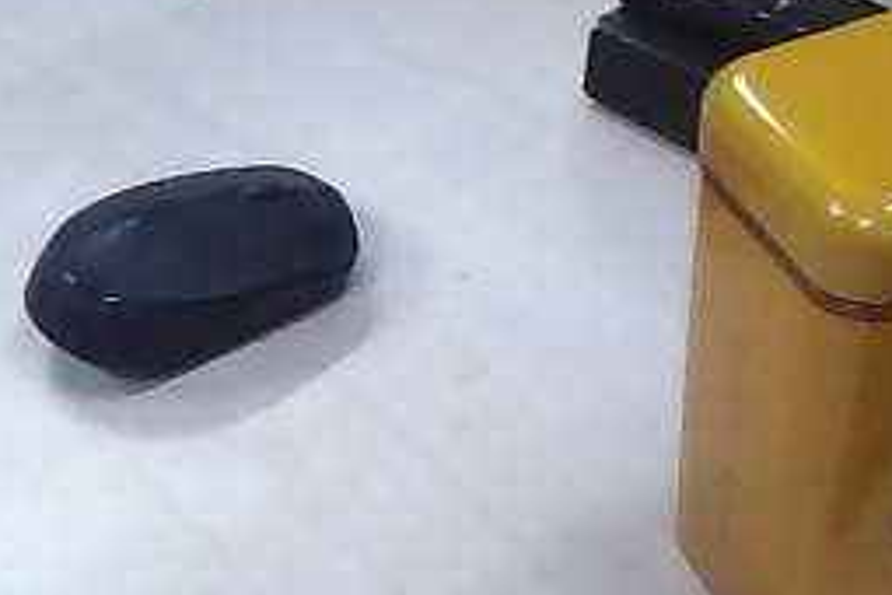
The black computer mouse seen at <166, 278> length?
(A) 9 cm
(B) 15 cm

(A) 9 cm

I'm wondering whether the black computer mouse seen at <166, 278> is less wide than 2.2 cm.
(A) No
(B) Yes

(A) No

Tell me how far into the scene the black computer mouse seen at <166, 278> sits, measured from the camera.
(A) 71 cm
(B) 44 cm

(B) 44 cm

